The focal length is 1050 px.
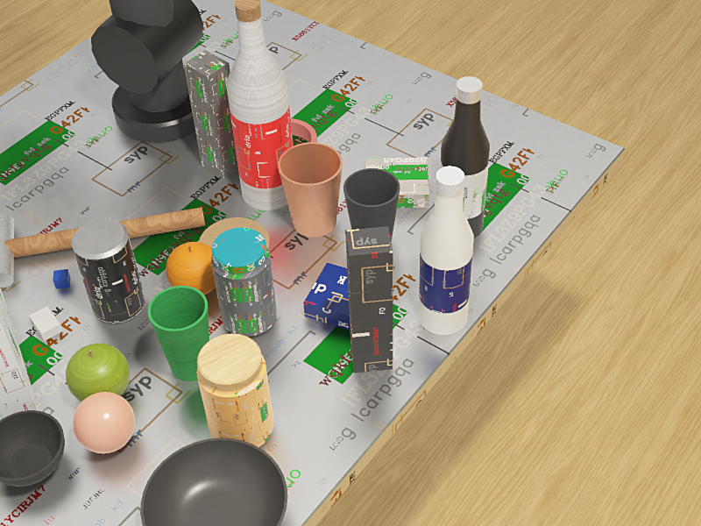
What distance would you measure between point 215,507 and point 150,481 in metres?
0.075

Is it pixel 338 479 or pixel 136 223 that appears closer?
pixel 338 479

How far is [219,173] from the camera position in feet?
4.819

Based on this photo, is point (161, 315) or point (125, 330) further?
point (125, 330)

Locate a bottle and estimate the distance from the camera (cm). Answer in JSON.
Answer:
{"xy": [258, 112], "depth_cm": 130.3}

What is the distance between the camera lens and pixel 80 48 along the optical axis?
1.695 meters

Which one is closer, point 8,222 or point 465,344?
point 465,344

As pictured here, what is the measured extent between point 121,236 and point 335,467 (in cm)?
36.6

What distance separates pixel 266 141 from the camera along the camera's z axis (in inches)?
52.67

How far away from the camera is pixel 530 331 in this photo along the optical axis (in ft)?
7.644

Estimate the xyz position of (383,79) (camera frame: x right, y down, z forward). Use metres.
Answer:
(0.050, -0.282, 1.616)

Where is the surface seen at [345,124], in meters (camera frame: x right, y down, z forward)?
(-0.007, -0.204, 1.545)

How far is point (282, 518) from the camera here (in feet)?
3.477

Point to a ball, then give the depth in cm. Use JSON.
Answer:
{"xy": [103, 422], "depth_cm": 112.3}

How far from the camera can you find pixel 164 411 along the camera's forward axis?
47.39 inches

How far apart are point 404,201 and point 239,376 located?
0.433 metres

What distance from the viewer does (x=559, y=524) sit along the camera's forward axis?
78.96 inches

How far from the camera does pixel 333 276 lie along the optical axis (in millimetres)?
1301

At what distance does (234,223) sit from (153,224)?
0.347 feet
